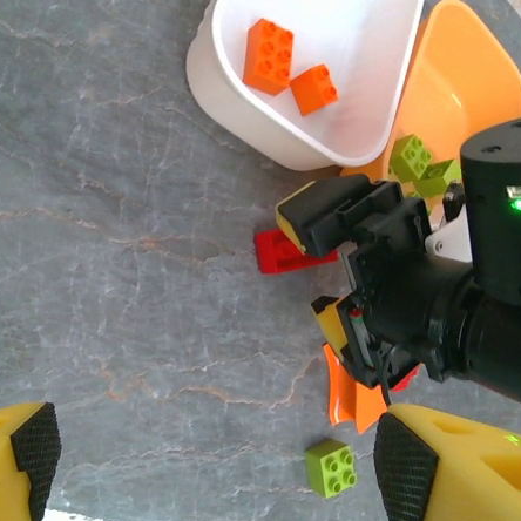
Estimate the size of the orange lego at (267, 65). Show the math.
Actual size ≈ 5.3 cm
Opposite edges: (265, 92), (272, 22)
Size in pixels = sqrt((272 - 265)^2 + (92 - 22)^2) = 70 px
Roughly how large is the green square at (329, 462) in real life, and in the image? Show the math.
Actual size ≈ 4.0 cm
Opposite edges: (326, 440), (334, 494)
Size in pixels = sqrt((334 - 326)^2 + (494 - 440)^2) = 55 px
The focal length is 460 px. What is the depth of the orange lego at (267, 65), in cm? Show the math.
Depth = focal length * actual size / size in pixels = 460 * 5.3 / 70 = 34.8 cm
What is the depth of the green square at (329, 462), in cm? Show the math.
Depth = focal length * actual size / size in pixels = 460 * 4.0 / 55 = 33.5 cm
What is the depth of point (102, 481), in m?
0.29
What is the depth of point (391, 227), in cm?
25.2
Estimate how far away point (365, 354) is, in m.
0.28
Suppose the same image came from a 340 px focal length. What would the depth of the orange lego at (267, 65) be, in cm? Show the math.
Depth = focal length * actual size / size in pixels = 340 * 5.3 / 70 = 25.7 cm
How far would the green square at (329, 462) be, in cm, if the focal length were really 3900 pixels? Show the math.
Depth = focal length * actual size / size in pixels = 3900 * 4.0 / 55 = 283.6 cm
